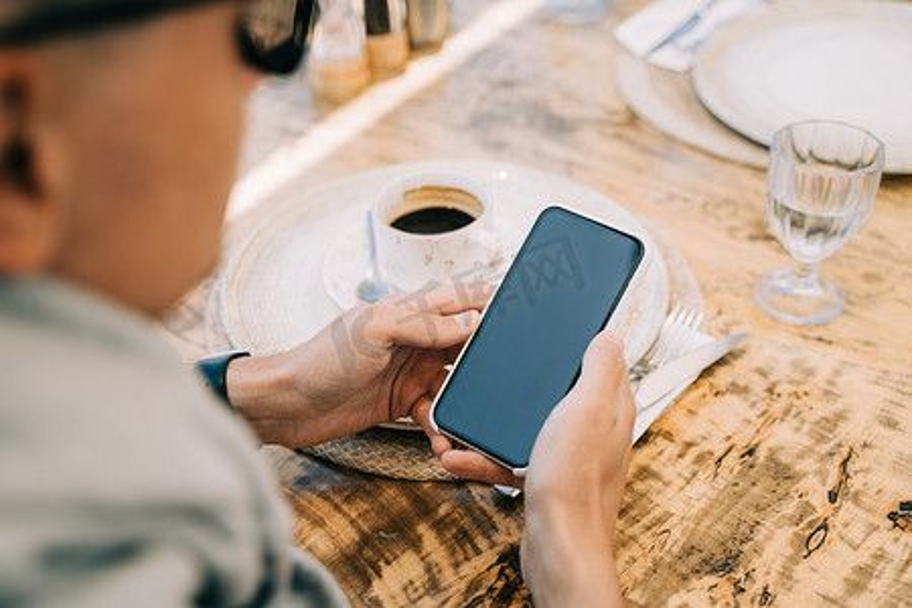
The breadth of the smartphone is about 62 mm.
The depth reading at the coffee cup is 833 mm.
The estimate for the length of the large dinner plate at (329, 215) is 280 mm.
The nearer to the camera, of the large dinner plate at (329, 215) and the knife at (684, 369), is the knife.
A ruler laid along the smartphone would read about 150 mm.
